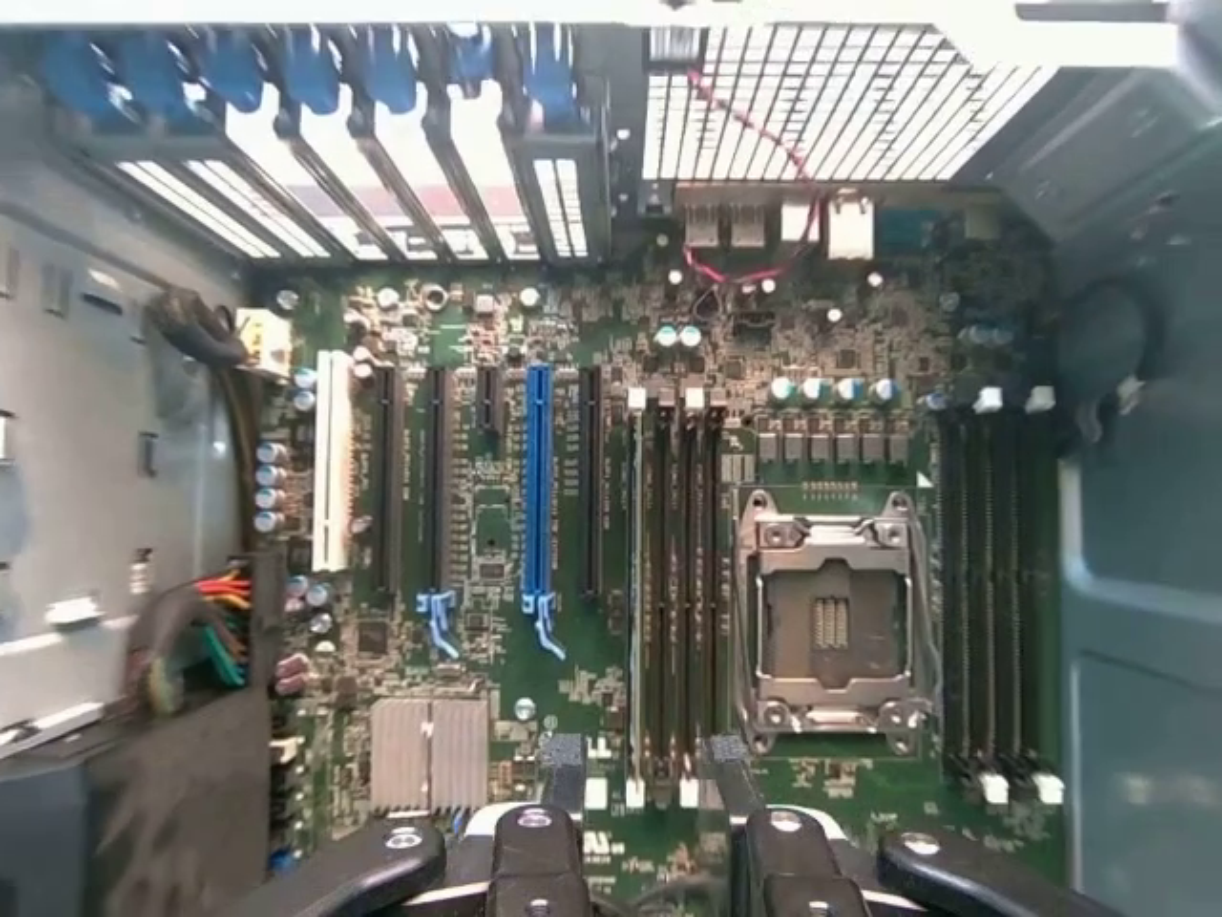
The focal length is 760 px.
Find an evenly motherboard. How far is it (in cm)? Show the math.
Location: (638, 507)
Opposite edges: (290, 570), (1052, 540)
Span in pixels = √((1052 - 290)² + (570 - 540)²) = 763 px
Physical span ≈ 30.5 cm
Depth = focal length × physical span / span in pixels = 760 × 30.5 / 763 = 30.4 cm
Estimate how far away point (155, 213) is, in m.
0.247
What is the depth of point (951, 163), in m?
0.258
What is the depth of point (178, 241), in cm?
26.2
